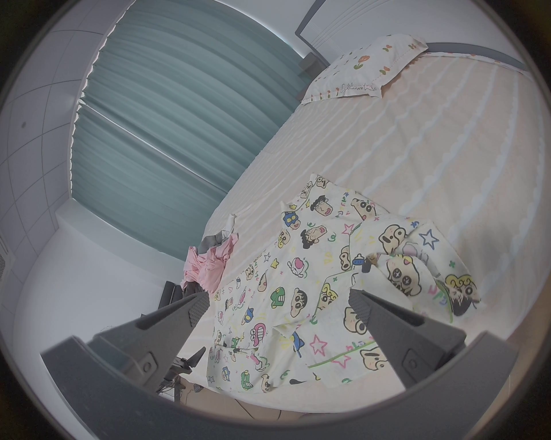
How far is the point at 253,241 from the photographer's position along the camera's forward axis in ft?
1.631

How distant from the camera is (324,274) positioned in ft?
0.787

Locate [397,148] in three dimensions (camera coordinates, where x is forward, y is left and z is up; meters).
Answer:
(0.218, -0.235, 0.138)

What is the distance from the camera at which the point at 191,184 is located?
5.248ft

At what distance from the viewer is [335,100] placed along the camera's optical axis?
0.524 metres

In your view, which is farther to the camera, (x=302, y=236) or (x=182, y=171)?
(x=182, y=171)

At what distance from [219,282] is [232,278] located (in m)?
0.123

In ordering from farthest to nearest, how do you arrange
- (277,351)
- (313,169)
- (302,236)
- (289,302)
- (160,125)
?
1. (160,125)
2. (313,169)
3. (302,236)
4. (289,302)
5. (277,351)

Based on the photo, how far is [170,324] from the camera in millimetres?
48

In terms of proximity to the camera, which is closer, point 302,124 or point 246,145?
point 302,124

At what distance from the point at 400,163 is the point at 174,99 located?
1.817 meters

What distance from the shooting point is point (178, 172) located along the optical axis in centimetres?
148.4

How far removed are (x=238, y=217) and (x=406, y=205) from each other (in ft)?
2.322

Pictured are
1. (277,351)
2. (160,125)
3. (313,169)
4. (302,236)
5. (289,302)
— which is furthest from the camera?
(160,125)

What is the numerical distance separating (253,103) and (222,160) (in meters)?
0.670

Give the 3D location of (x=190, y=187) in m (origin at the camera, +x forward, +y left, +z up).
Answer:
(1.615, 1.011, 0.399)

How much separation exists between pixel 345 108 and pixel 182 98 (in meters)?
1.506

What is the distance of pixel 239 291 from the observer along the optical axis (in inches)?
16.34

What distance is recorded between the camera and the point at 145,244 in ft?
6.601

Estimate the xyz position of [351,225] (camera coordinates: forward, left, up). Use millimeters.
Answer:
(232, -127, -9)

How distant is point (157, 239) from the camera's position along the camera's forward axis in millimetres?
1994

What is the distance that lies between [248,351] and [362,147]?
20.03 inches

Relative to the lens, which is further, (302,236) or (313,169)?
(313,169)
